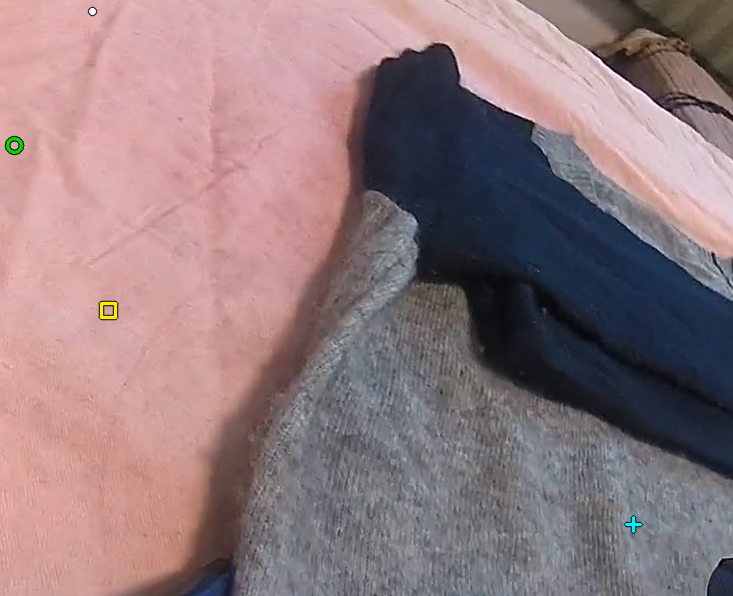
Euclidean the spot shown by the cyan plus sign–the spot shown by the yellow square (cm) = 17.2
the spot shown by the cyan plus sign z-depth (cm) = 21.2
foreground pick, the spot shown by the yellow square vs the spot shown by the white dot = spot shown by the yellow square
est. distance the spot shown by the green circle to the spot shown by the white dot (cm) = 9.6
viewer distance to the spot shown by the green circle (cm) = 19.1
